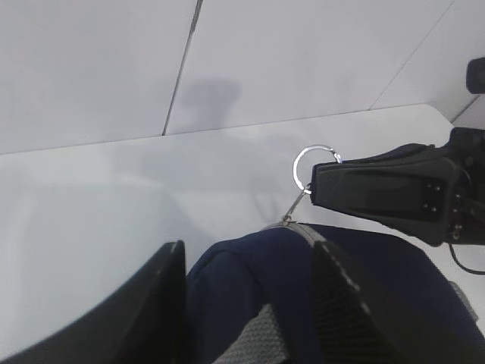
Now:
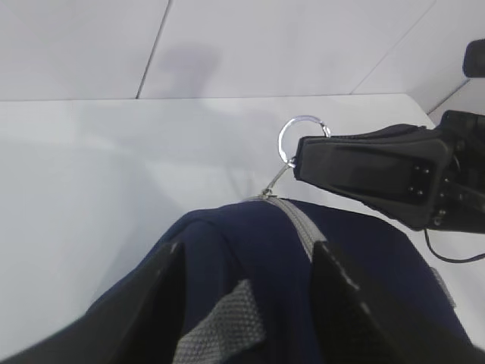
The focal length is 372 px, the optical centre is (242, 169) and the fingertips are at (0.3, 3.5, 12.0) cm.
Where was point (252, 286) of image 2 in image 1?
[275, 309]
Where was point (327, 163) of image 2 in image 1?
[341, 188]
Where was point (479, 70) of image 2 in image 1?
[481, 87]
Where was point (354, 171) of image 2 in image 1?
[368, 194]
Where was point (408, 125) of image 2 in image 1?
[417, 144]
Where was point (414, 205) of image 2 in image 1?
[429, 222]
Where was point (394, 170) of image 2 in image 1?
[406, 189]
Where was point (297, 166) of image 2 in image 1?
[313, 192]
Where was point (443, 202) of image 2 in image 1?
[458, 217]
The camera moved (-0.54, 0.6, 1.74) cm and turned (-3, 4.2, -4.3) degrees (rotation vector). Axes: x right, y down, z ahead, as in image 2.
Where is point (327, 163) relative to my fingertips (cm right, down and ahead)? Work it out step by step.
Match in image 1: (341, 188)
Lens distortion: small
With the camera's turn undone = (341, 188) rotated by (3, -4.2, 4.3) degrees = (311, 175)
Disparity in x = 311 - 327 = -16 px
Pixels from centre = 311 - 242 = 69 px
Depth = (focal length * move right - pixels from centre * move ahead) / disparity = (372 * (-0.54) - 69 * 1.74) / (-16) = (-200.88 - 120.06) / (-16) = -320.94 / (-16) = 20.1 cm
Right of the camera = (x - centre x) * depth / focal length = (327 - 242) * 20.1 / 372 = 4.6 cm
Down from the camera = (y - centre y) * depth / focal length = (163 - 169) * 20.1 / 372 = -0.3 cm
Offset = (right, down, depth) - fingertips = (4.6, -0.3, 20.1) - (0.3, 3.5, 12.0) = (4.3, -3.8, 8.1) cm
Would closing now pinch that exact spot? no
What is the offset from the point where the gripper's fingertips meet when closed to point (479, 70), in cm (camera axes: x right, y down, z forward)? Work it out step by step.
Match in image 1: (481, 87)
Lens distortion: small
With the camera's turn undone = (481, 87) rotated by (3, -4.2, 4.3) degrees = (453, 87)
Disparity in x = 453 - 479 = -26 px
Pixels from centre = 453 - 242 = 211 px
Depth = (focal length * move right - pixels from centre * move ahead) / disparity = (372 * (-0.54) - 211 * 1.74) / (-26) = (-200.88 - 367.14) / (-26) = -568.02 / (-26) = 21.8 cm
Right of the camera: about 13.7 cm
Down from the camera: about -5.8 cm
Offset = (right, down, depth) - fingertips = (13.7, -5.8, 21.8) - (0.3, 3.5, 12.0) = (13.4, -9.3, 9.8) cm
Would closing now pinch that exact spot? no
